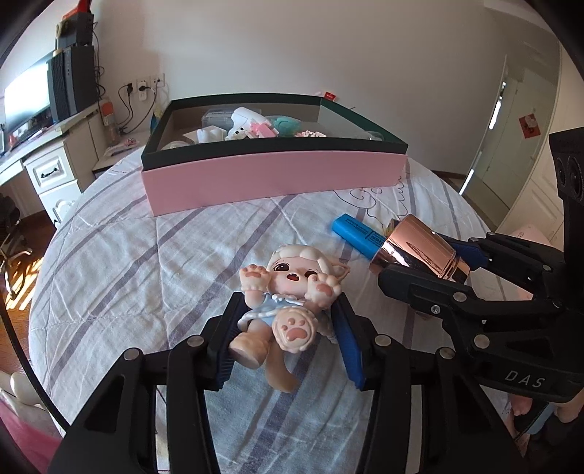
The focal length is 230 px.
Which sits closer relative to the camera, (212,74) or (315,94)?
(212,74)

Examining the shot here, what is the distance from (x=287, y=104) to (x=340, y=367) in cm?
40.5

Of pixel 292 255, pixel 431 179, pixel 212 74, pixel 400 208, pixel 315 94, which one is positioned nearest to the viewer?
pixel 292 255

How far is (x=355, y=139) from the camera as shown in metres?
0.197

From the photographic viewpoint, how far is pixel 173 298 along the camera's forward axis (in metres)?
0.123

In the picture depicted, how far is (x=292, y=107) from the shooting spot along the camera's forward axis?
0.364 m

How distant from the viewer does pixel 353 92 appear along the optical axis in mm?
1275

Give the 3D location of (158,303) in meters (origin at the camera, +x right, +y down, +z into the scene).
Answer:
(-0.079, 0.039, 0.119)

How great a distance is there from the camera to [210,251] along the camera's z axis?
0.154 meters

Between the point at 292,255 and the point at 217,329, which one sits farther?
the point at 292,255

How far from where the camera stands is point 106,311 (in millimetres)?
105

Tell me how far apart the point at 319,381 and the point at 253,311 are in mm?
53

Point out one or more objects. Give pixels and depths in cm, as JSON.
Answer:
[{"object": "striped bedspread", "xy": [120, 255], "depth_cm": 13.7}]

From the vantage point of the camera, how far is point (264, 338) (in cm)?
8.4

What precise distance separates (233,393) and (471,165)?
3629 millimetres

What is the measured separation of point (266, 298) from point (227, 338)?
0.095 feet

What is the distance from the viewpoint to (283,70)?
1067 mm

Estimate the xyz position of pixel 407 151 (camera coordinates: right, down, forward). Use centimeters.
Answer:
(114.9, -83.7, 179.7)
